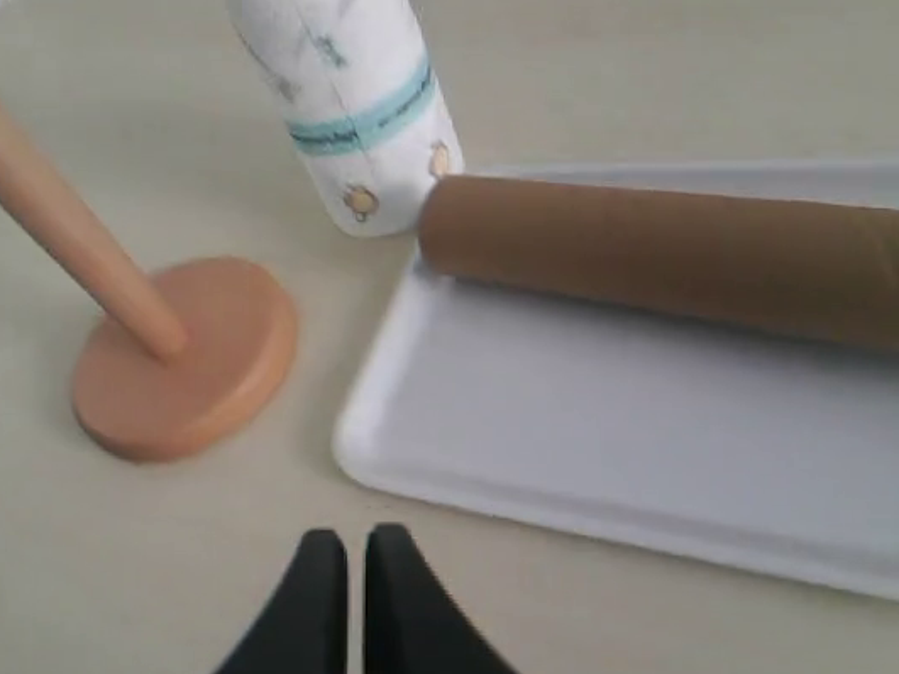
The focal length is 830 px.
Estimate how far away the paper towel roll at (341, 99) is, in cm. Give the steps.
True span ≈ 7.4 cm
Edges: (287, 127), (427, 55)
Span in the image = √((427 - 287)² + (127 - 55)²) = 157 px
Depth = focal length · true span / span in the image = 830 · 7.4 / 157 = 39.1 cm
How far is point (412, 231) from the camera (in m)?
0.45
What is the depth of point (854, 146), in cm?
38.2
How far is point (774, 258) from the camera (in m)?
0.30
